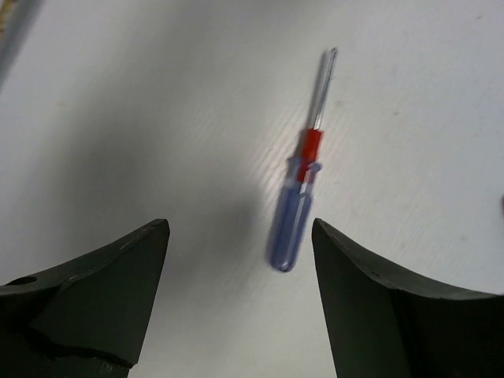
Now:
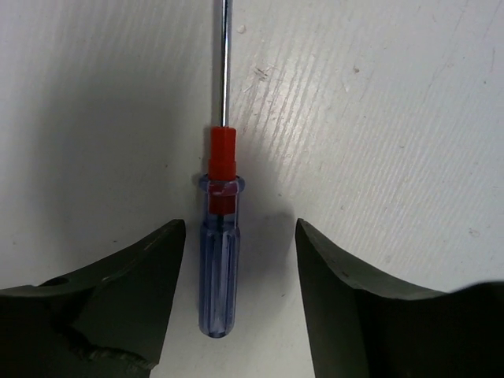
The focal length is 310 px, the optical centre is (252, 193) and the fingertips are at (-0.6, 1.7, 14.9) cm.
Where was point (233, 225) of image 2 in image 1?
[309, 193]
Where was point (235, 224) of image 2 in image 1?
[311, 192]
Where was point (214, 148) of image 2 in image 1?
[308, 141]
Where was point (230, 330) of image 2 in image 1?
[292, 269]
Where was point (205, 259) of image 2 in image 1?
[287, 212]
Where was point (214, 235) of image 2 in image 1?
[296, 196]
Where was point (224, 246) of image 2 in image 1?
[300, 206]
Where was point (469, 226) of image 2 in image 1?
[462, 233]
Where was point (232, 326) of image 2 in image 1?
[294, 265]
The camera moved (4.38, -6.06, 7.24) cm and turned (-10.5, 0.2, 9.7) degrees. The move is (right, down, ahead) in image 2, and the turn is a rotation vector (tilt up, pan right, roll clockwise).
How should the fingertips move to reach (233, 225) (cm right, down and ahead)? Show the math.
In image 1: (309, 193)
Lens distortion: small
Without the rotation = (309, 193) rotated by (10.5, -0.2, -9.7) degrees = (303, 126)
Disparity in y = 126 - 225 = -99 px
Pixels from centre = 126 - 193 = -67 px
Depth = (focal length * move down - pixels from centre * move ahead) / disparity = (310 * (-6.06) - (-67) * 7.24) / (-99) = (-1878.6 - (-485.08)) / (-99) = -1393.52 / (-99) = 14.1 cm
Right of the camera = (x - centre x) * depth / focal length = (233 - 252) * 14.1 / 310 = -0.9 cm
Down from the camera = (y - centre y) * depth / focal length = (225 - 193) * 14.1 / 310 = 1.5 cm
Offset = (right, down, depth) - fingertips = (-0.9, 1.5, 14.1) - (-0.6, 1.7, 14.9) = (-0.3, -0.2, -0.8) cm
Would closing now pinch that exact spot? yes
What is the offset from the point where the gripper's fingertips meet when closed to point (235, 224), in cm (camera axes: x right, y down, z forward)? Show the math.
In image 1: (311, 192)
Lens distortion: small
Without the rotation = (311, 192) rotated by (10.5, -0.2, -9.7) degrees = (305, 125)
Disparity in y = 125 - 224 = -99 px
Pixels from centre = 125 - 193 = -68 px
Depth = (focal length * move down - pixels from centre * move ahead) / disparity = (310 * (-6.06) - (-68) * 7.24) / (-99) = (-1878.6 - (-492.32)) / (-99) = -1386.28 / (-99) = 14.0 cm
Right of the camera = (x - centre x) * depth / focal length = (235 - 252) * 14.0 / 310 = -0.8 cm
Down from the camera = (y - centre y) * depth / focal length = (224 - 193) * 14.0 / 310 = 1.4 cm
Offset = (right, down, depth) - fingertips = (-0.8, 1.4, 14.0) - (-0.6, 1.7, 14.9) = (-0.2, -0.3, -0.9) cm
Would closing now pinch that exact spot? yes
